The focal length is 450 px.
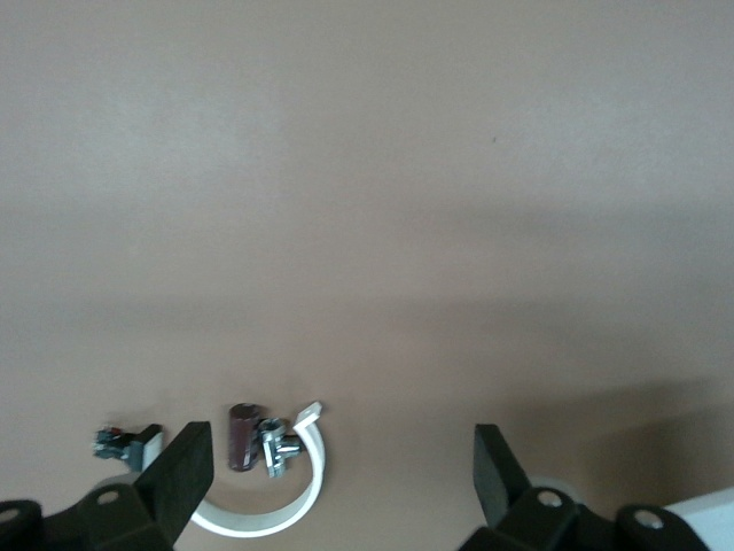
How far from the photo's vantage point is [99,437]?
44.2cm

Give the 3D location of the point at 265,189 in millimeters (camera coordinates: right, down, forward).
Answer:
(-96, -82, 404)

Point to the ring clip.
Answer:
(271, 517)

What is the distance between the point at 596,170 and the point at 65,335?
530 mm

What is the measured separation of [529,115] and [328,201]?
195mm

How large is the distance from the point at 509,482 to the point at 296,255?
331 mm

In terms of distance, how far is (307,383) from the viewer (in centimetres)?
44.8

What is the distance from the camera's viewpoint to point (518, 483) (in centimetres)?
11.5

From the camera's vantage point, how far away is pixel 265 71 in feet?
1.249

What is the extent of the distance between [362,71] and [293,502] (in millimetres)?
436

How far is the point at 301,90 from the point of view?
385 millimetres

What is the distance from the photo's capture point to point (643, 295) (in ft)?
1.429

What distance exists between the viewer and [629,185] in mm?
410

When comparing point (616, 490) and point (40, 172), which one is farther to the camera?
point (616, 490)

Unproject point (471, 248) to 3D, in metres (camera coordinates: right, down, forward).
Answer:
(0.096, -0.030, 0.421)

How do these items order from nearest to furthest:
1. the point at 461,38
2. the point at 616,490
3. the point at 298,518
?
the point at 461,38 → the point at 298,518 → the point at 616,490

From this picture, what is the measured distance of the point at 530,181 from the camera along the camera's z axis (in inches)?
16.03

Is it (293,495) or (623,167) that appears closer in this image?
(623,167)
